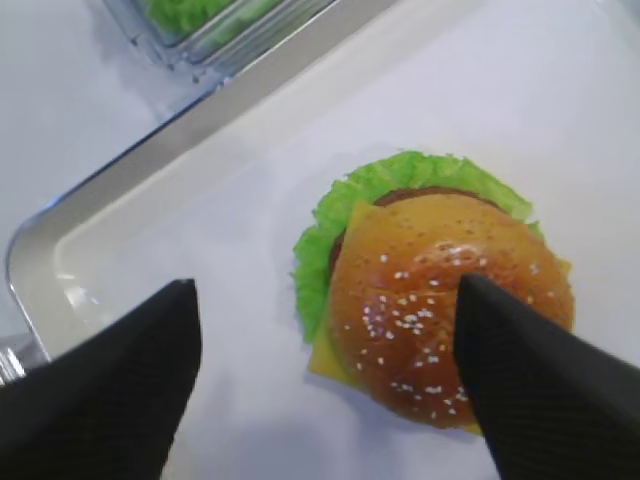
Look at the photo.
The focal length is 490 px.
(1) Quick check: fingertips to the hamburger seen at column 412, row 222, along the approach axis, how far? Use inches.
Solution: About 2.6 inches.
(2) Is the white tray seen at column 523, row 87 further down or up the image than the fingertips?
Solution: Up.
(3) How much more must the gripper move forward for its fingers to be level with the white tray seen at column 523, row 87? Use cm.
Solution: About 14.4 centimetres.
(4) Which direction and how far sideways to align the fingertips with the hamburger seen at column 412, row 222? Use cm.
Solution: 3.4 centimetres right.
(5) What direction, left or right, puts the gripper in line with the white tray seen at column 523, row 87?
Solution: Right.
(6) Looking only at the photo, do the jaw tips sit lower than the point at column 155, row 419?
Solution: No.
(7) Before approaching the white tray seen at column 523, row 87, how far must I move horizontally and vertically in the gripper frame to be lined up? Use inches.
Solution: 3.9 inches right and 1.6 inches up.
